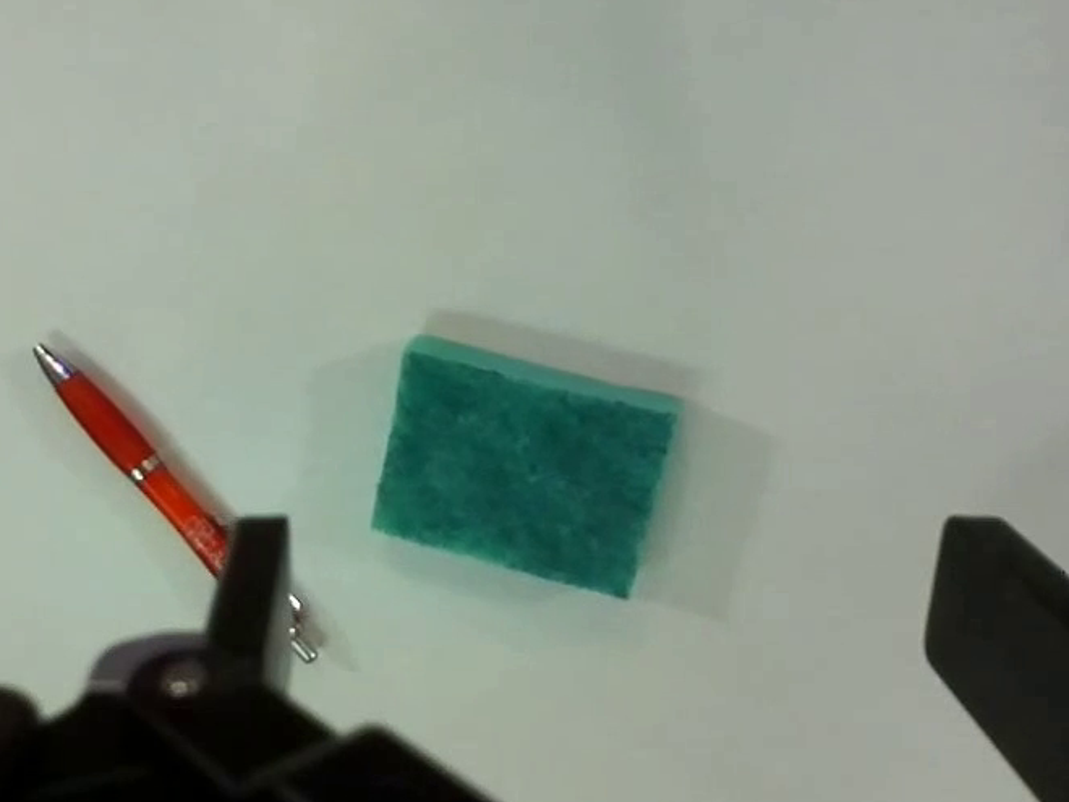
Determine the physical width of the green sponge at 528,446. Give it in mm.

81 millimeters

